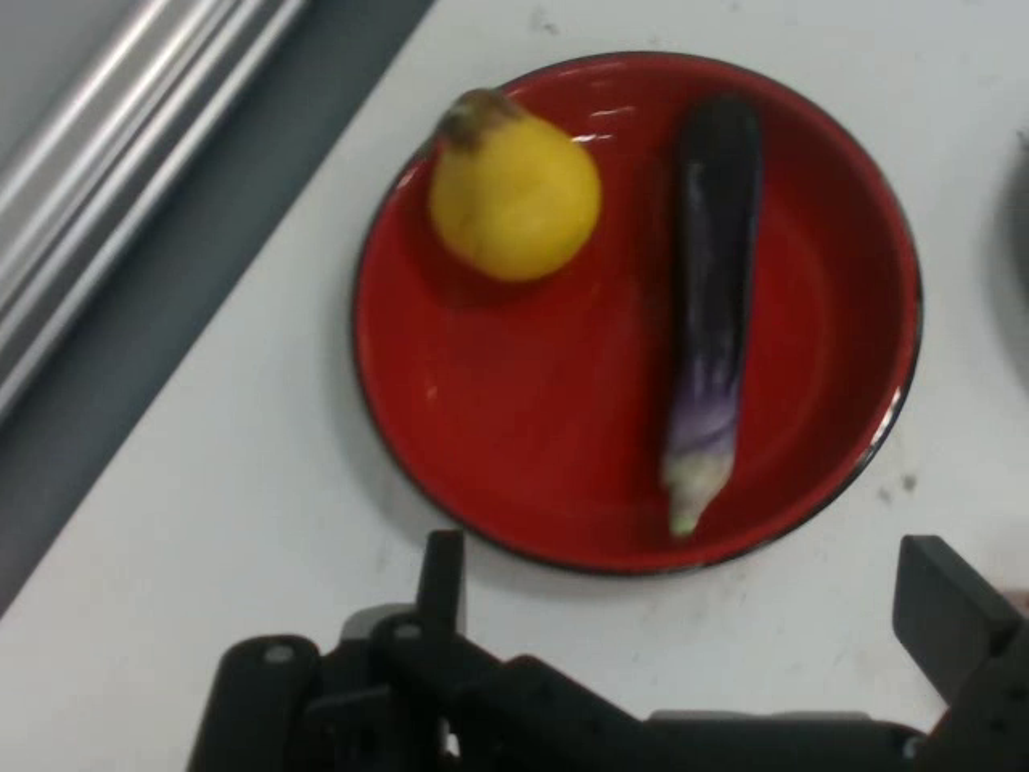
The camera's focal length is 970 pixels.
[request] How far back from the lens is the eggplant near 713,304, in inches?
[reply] approx. 16.0in
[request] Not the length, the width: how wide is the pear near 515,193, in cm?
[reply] approx. 7.8cm
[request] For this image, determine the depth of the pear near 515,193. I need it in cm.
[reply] approx. 40.9cm
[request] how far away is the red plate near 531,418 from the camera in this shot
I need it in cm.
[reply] approx. 43.4cm
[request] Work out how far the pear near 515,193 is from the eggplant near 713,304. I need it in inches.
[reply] approx. 3.7in
